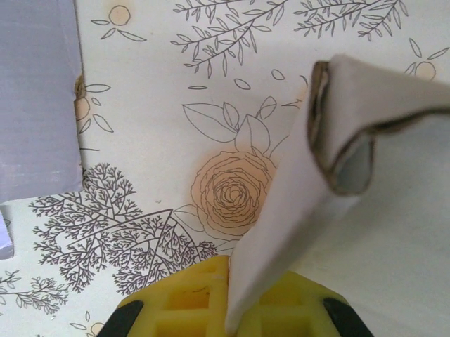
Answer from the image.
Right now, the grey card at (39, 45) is 0.114 meters from the gripper tips.
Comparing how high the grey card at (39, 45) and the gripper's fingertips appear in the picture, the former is higher.
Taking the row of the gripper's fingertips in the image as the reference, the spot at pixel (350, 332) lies below it.
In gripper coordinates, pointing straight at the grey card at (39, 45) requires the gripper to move up.
